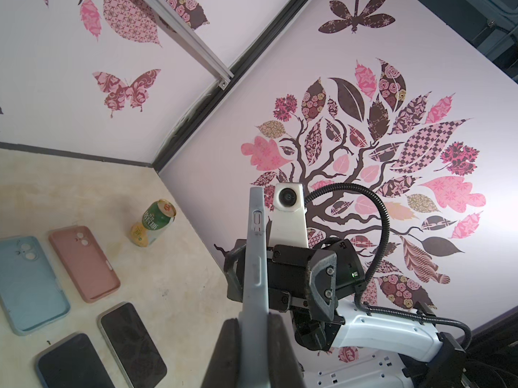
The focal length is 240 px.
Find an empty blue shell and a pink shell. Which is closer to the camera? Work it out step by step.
Empty blue shell: at (24, 283), depth ≈ 38.1 cm
Pink shell: at (84, 262), depth ≈ 47.6 cm
Compare the depths: 38.1 < 47.6
Closer to the camera: empty blue shell
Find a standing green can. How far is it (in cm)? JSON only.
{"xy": [153, 222], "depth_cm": 58.1}
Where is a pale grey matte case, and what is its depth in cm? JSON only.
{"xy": [255, 258], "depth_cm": 12.1}
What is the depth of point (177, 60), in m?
0.719
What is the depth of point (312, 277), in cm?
21.4
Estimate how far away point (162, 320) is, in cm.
52.9
